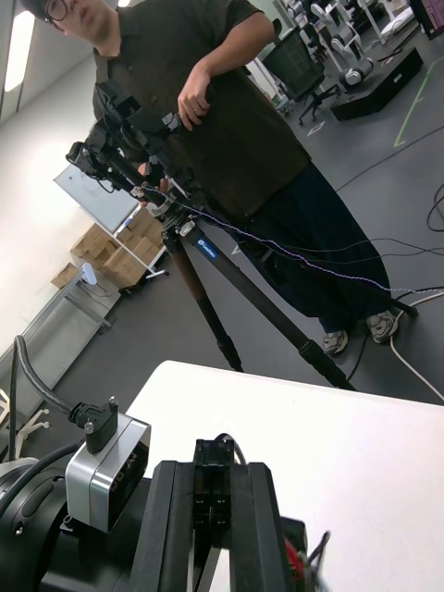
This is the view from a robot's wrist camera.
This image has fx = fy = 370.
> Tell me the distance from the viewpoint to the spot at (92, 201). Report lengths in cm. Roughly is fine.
470 centimeters
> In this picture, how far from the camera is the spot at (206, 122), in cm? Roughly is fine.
114 centimeters
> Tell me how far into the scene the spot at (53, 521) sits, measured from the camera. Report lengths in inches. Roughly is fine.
8 inches
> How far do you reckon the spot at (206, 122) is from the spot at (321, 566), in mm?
1134 millimeters
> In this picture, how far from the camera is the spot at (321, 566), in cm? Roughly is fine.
43 centimeters
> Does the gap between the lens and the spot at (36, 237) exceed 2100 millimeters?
yes
